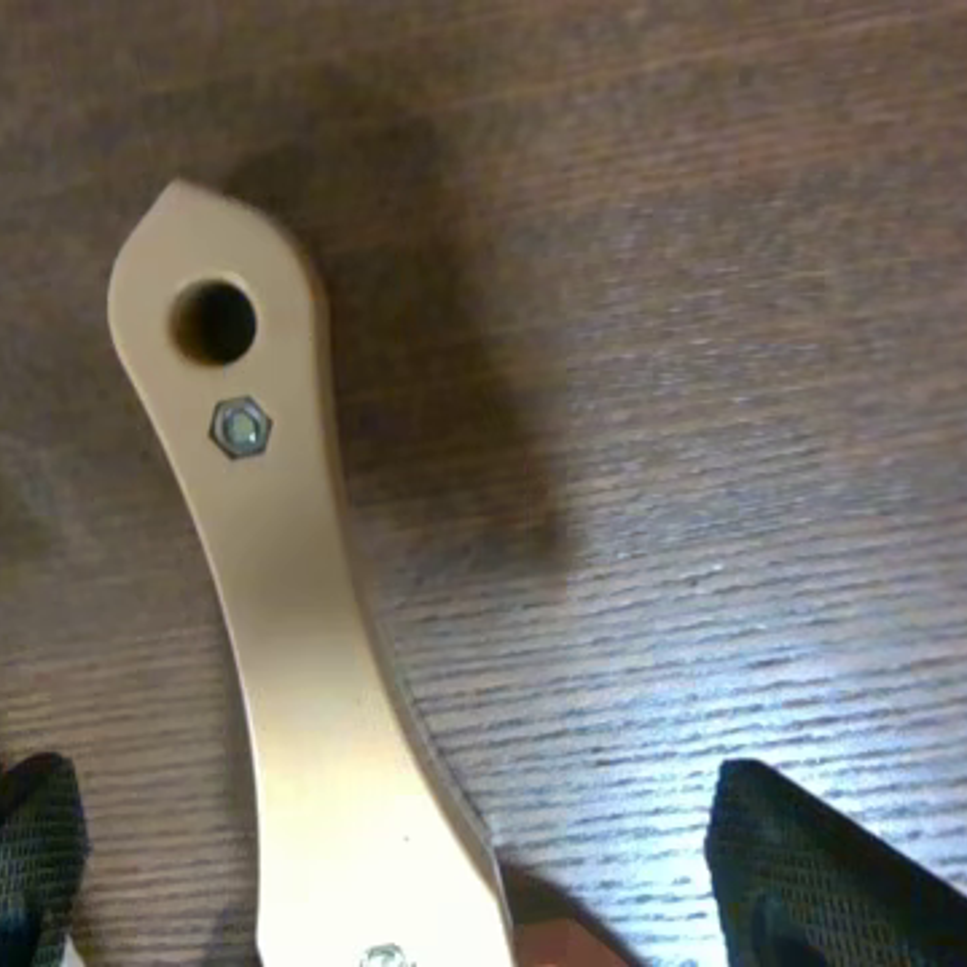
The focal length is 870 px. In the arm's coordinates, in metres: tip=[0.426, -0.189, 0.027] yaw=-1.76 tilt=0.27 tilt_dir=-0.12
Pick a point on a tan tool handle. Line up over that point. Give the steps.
Tan tool handle: at (380, 890)
Going straight down, the gripper lands at: (389, 733)
Gap right in the image ≈ -0.001 m
Gap up in the image ≈ -0.022 m
Image right, in the arm's axes = (cos(yaw), sin(yaw)) = (cos(-1.76), sin(-1.76)) = (-0.188, -0.982)
Image up, in the arm's axes = (-sin(yaw), cos(yaw)) = (0.982, -0.188)
Move = gap right · image right + gap up · image up = -0.001 · (-0.188, -0.982) + (-0.022) · (0.982, -0.188) = (-0.021, 0.005) m
Goal = tip + move = (0.426, -0.189) + (-0.021, 0.005) = (0.405, -0.184) m
Distance to move = √((-0.021)² + 0.005²) = 0.022 m
Lined up already (within 0.02 m)? 0.022 ≥ 0.02, so no
